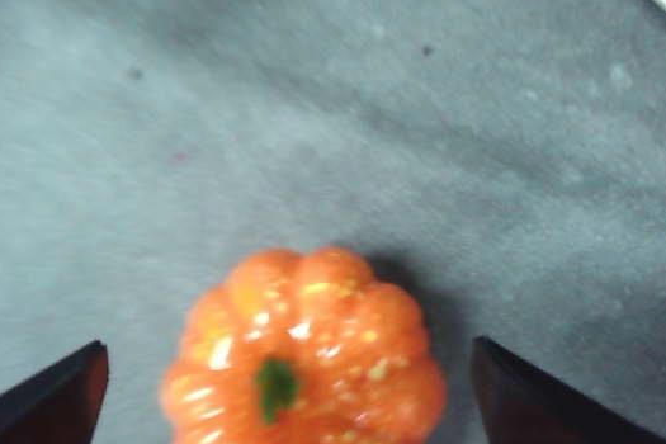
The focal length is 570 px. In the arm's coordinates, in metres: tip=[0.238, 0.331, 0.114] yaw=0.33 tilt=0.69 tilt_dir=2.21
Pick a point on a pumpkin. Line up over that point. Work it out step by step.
Pumpkin: at (303, 385)
Going straight down, the gripper lands at: (321, 363)
Gap right in the image ≈ -0.005 m
Gap up in the image ≈ -0.006 m
Image right, in the arm's axes = (cos(yaw), sin(yaw)) = (cos(0.33), sin(0.33)) = (0.946, 0.324)
Image up, in the arm's axes = (-sin(yaw), cos(yaw)) = (-0.324, 0.946)
Move = gap right * image right + gap up * image up = -0.005 * (0.946, 0.324) + (-0.006) * (-0.324, 0.946) = (-0.003, -0.007) m
New position = tip + move = (0.238, 0.331) + (-0.003, -0.007) = (0.235, 0.324) m
Distance to move = sqrt((-0.003)^2 + (-0.007)^2) = 0.008 m
Already lined up (within 0.02 m)? 0.008 < 0.02, so yes
